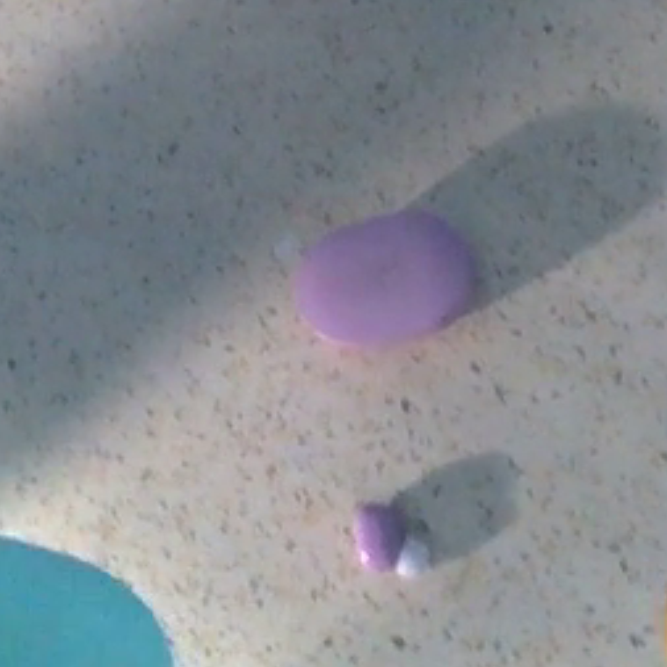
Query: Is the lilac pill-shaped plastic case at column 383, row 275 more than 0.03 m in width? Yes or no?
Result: yes
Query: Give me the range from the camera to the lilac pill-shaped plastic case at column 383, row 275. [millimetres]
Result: 336
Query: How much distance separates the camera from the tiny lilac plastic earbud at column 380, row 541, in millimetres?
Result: 323
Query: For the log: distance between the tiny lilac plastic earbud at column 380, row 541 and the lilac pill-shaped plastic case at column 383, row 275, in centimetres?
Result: 8.4
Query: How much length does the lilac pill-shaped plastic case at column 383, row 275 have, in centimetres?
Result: 5.9
